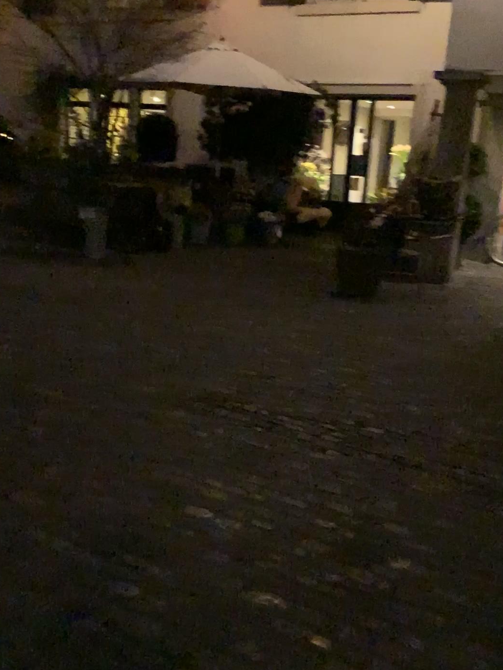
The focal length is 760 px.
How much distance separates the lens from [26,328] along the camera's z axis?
498 cm

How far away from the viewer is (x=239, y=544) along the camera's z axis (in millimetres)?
2598

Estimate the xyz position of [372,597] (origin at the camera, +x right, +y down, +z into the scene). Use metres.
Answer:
(0.37, 0.82, 2.33)

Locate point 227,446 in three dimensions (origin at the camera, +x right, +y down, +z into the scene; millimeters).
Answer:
(-106, 503, 3426)

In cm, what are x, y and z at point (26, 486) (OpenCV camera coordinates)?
(-84, 56, 285)

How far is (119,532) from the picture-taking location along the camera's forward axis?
2.59 metres

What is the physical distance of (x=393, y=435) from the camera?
12.3 ft

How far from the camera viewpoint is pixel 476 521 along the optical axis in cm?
292

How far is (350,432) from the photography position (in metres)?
3.74

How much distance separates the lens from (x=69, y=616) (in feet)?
6.89

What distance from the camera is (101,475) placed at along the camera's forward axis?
3010 mm

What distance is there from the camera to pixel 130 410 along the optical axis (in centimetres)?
374
